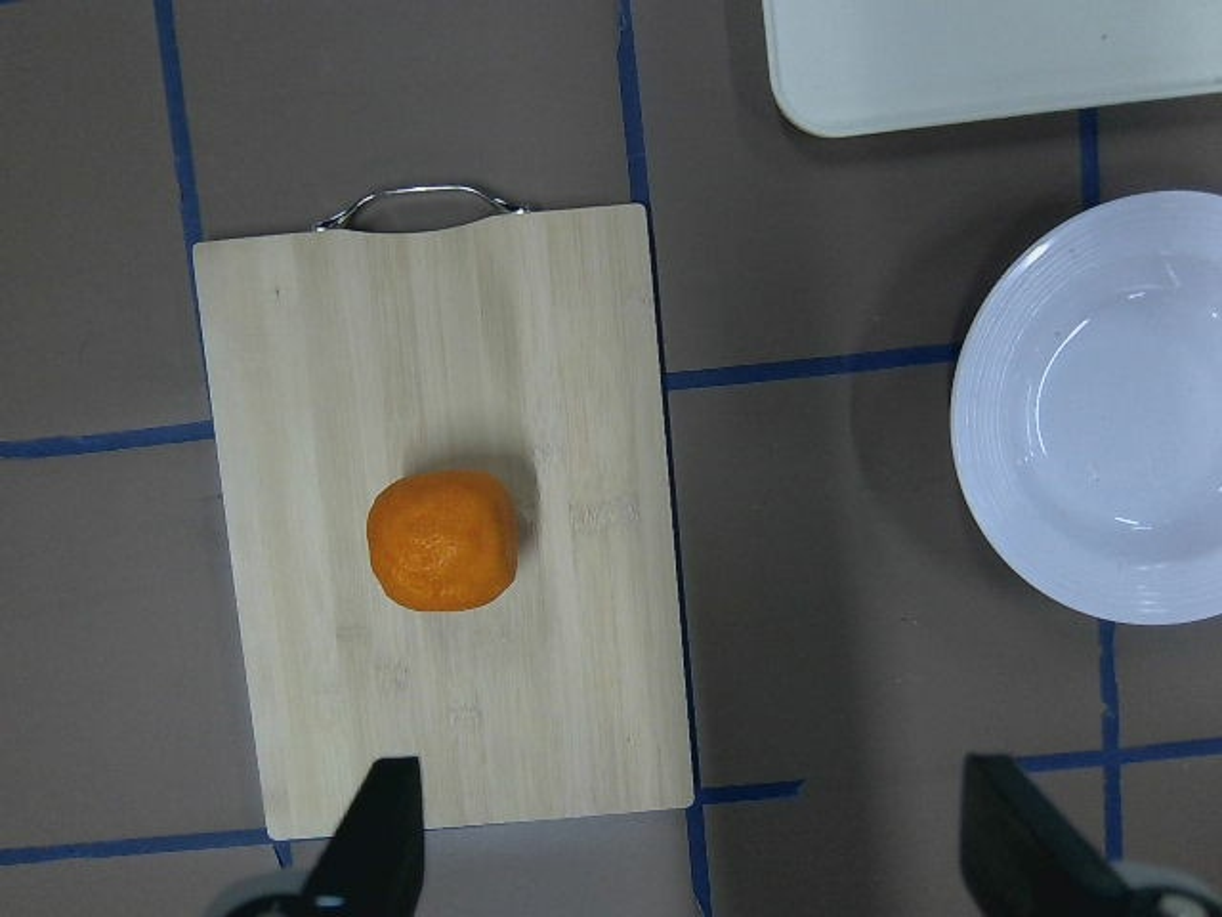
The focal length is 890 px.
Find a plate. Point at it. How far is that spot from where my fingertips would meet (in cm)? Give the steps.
Where the fingertips would meet: at (684, 779), depth ≈ 16.0 cm
Plate: at (1089, 377), depth ≈ 47.4 cm
Ahead = object depth − fingertip depth = 47.4 − 16.0 = 31.4 cm
Right of the fingertips ≈ 24.1 cm
Down from the fingertips ≈ -10.3 cm
Straight-line distance = √(ahead² + right² + down²) = √(31.4² + 24.1² + (-10.3)²) = 40.9 cm
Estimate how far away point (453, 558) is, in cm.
41.8
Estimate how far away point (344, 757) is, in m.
0.498
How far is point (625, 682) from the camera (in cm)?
49.3
